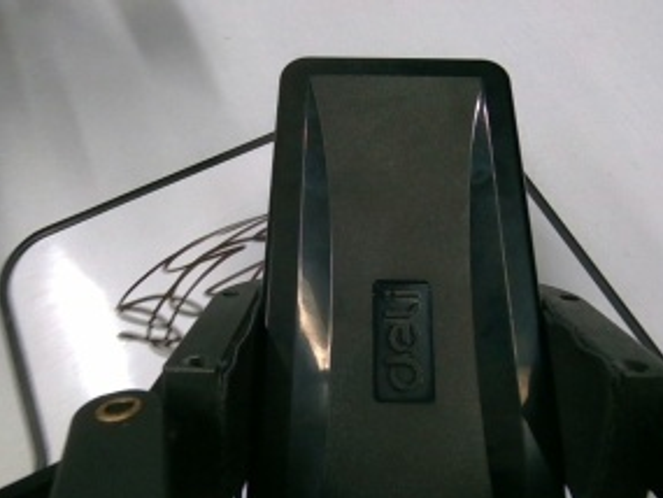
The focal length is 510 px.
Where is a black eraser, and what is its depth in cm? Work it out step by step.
Position in the image: (396, 306)
Endpoints: (266, 302), (535, 317)
Span in the image = √((535 - 266)² + (317 - 302)²) = 269 px
Physical span ≈ 4.2 cm
Depth = focal length · physical span / span in the image = 510 · 4.2 / 269 = 8.0 cm
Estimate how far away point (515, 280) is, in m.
0.079
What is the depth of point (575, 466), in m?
0.069
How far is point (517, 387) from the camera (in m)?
0.074
